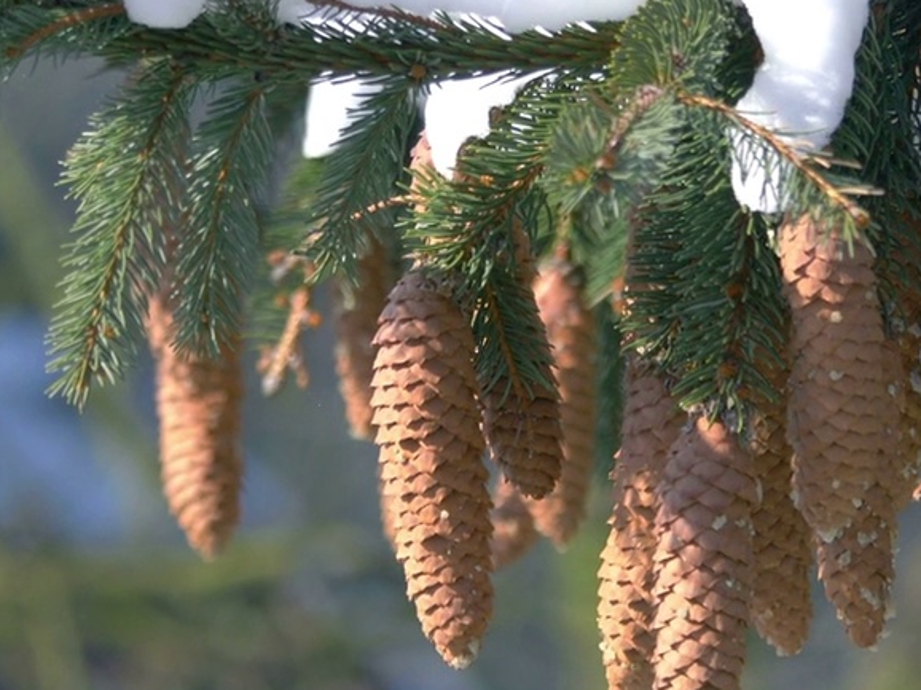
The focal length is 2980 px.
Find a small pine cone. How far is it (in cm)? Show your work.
Position in the image: (432, 462)
Edges: (416, 270), (456, 666)
Size in pixels = √((456 - 416)² + (666 - 270)²) = 398 px
Actual size ≈ 12.3 cm
Distance from the camera = focal length × actual size / size in pixels = 2980 × 12.3 / 398 = 92.1 cm
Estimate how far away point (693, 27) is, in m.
0.925
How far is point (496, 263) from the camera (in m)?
0.963
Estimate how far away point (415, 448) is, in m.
0.922
